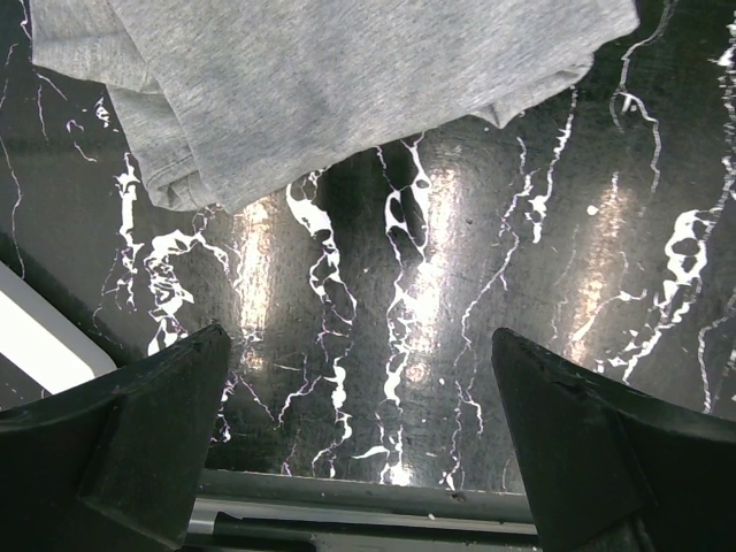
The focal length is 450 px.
L/R offset from the jaws to the cloth near (242, 97) ... 5.8 cm to the left
the cloth near (242, 97) axial distance ahead of gripper ... 11.6 cm
